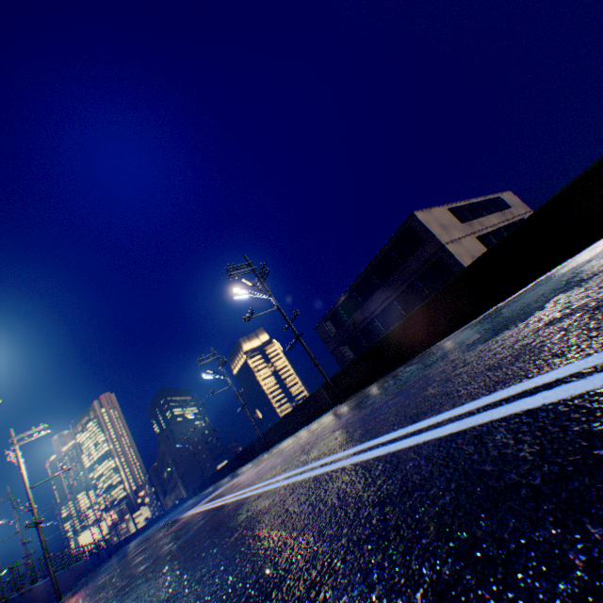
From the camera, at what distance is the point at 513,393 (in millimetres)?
1633

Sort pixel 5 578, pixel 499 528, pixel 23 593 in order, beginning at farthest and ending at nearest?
1. pixel 5 578
2. pixel 23 593
3. pixel 499 528

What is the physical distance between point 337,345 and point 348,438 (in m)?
26.5

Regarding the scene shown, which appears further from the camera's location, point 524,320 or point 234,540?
point 524,320

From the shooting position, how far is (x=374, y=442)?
269 cm

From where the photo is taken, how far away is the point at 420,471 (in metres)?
1.48

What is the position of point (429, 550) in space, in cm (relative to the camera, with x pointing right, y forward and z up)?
(39, 91, -75)

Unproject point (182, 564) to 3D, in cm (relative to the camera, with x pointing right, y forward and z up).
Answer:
(-127, 322, -281)

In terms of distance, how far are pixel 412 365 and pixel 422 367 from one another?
2.57 m

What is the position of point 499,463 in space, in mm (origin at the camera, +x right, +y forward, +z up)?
(725, 1102, -590)

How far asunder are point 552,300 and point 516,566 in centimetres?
378

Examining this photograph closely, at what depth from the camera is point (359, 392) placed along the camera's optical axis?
45.2 feet

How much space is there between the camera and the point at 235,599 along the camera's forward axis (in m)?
1.50

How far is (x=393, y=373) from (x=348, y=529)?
947 cm

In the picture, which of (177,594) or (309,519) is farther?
(177,594)

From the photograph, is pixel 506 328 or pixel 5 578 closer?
pixel 506 328

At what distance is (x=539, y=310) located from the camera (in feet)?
11.3

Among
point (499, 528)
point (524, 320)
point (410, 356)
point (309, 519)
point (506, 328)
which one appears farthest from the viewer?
point (410, 356)

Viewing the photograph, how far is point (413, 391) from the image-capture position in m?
3.94

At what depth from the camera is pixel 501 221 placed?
2583cm

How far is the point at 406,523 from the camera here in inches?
44.6

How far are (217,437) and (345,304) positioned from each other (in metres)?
21.1

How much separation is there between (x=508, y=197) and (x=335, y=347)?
75.9 ft
